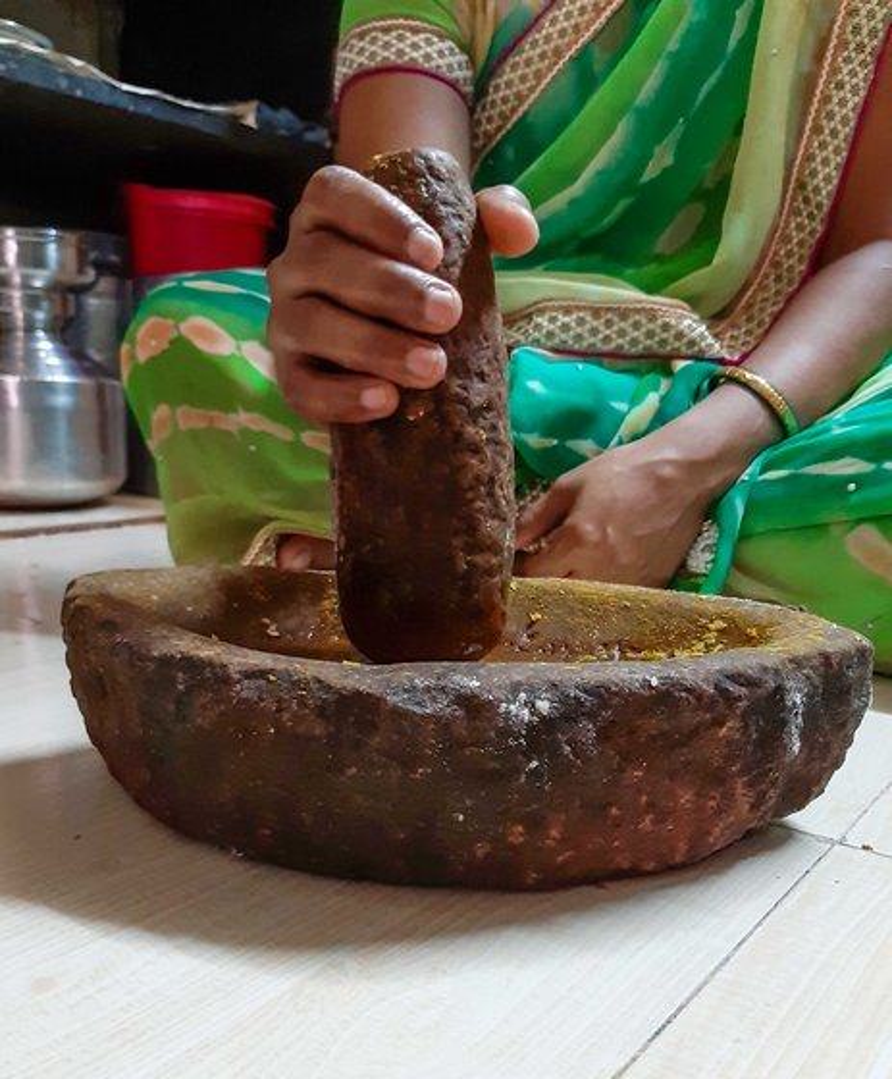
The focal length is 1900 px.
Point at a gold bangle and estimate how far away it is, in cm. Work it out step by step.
Location: (763, 395)
Endpoints: (721, 368), (800, 424)
Span in pixels = √((800 − 721)² + (424 − 368)²) = 97 px
Real span ≈ 6.0 cm
Depth = focal length × real span ÷ span in pixels = 1900 × 6.0 ÷ 97 = 117.5 cm
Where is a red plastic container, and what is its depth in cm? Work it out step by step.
Location: (195, 230)
Endpoints: (130, 228), (268, 232)
Span in pixels = √((268 − 130)² + (232 − 228)²) = 138 px
Real span ≈ 14.7 cm
Depth = focal length × real span ÷ span in pixels = 1900 × 14.7 ÷ 138 = 202.4 cm
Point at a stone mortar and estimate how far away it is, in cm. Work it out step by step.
Location: (463, 736)
Endpoints: (81, 708), (850, 742)
Span in pixels = √((850 − 81)² + (742 − 708)²) = 770 px
Real span ≈ 32.8 cm
Depth = focal length × real span ÷ span in pixels = 1900 × 32.8 ÷ 770 = 80.9 cm
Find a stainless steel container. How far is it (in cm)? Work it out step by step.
Location: (103, 303)
Endpoints: (97, 363), (108, 234)
Span in pixels = √((108 − 97)² + (363 − 234)²) = 129 px
Real span ≈ 14.4 cm
Depth = focal length × real span ÷ span in pixels = 1900 × 14.4 ÷ 129 = 212.1 cm
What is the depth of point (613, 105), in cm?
124.9
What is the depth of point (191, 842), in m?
0.85
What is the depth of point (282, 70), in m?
2.24
